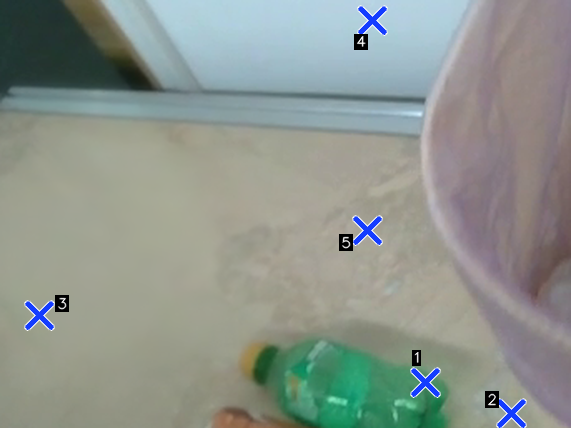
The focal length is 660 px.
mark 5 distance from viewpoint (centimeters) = 55.9
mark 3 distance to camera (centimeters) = 65.1
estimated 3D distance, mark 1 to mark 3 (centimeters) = 40.7
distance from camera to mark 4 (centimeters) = 65.1
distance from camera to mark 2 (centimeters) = 41.7
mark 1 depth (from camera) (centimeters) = 40.2
